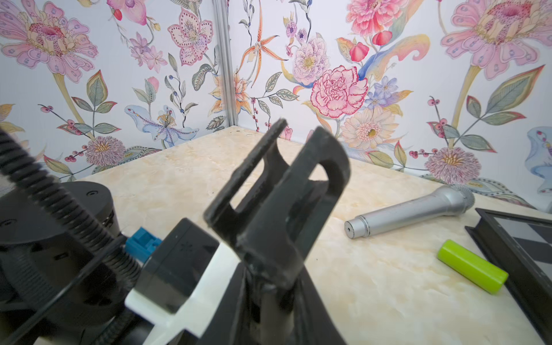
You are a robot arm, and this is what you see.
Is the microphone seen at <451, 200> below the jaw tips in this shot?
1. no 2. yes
1
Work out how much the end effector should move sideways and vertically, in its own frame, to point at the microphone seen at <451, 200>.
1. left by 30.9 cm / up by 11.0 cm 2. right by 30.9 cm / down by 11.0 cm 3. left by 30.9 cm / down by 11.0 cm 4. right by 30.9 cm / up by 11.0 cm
2
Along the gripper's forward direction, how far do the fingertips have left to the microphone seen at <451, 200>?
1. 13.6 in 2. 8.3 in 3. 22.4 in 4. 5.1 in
2
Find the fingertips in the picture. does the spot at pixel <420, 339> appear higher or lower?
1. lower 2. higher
1
